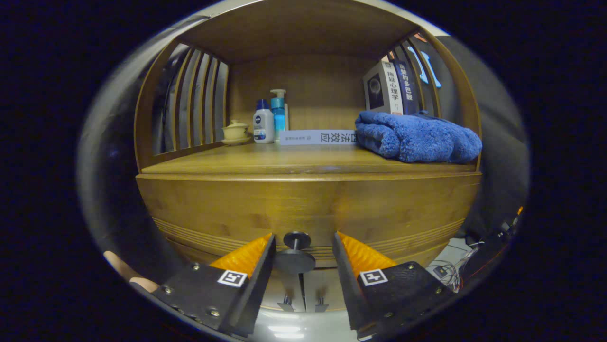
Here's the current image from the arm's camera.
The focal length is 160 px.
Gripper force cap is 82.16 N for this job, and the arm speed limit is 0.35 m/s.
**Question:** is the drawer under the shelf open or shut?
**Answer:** looks shut

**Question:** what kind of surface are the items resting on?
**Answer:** They're on a wooden shelf with slatted sides, above a drawer front.

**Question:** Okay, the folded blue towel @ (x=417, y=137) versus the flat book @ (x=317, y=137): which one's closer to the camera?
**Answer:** the folded blue towel

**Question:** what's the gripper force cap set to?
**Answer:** The gripper force cap is 82.16 N.

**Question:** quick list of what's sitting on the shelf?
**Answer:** small lidded cup, two bottles, books, blue towel

